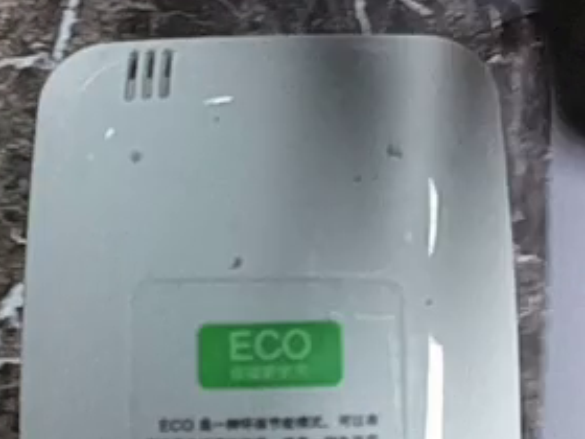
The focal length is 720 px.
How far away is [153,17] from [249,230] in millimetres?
319

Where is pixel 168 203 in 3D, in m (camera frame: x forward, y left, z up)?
(0.074, 0.013, 0.002)

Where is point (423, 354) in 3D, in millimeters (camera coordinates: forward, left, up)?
(70, -13, -13)

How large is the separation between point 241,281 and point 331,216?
0.011 m

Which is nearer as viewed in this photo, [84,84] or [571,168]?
[84,84]

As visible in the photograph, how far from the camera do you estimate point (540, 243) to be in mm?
671

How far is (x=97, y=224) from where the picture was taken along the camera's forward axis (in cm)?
7.4

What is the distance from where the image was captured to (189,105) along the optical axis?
77mm

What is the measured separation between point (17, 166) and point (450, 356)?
0.869ft

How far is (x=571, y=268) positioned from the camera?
2.245ft

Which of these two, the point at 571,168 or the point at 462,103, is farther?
the point at 571,168

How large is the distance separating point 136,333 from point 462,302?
33 millimetres

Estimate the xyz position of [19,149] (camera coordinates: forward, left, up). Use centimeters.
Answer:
(29.6, 11.9, 3.2)

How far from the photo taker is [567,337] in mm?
659

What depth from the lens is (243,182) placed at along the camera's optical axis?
0.244 feet

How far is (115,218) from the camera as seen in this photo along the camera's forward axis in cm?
7.4

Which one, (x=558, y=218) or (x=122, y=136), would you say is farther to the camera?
(x=558, y=218)

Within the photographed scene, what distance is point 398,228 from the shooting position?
73 mm

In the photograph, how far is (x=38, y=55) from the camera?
311 millimetres

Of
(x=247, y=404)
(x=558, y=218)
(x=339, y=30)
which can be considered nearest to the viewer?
(x=247, y=404)

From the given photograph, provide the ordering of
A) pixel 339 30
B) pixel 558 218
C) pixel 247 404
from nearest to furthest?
pixel 247 404 < pixel 339 30 < pixel 558 218

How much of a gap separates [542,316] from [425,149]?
62.6 cm
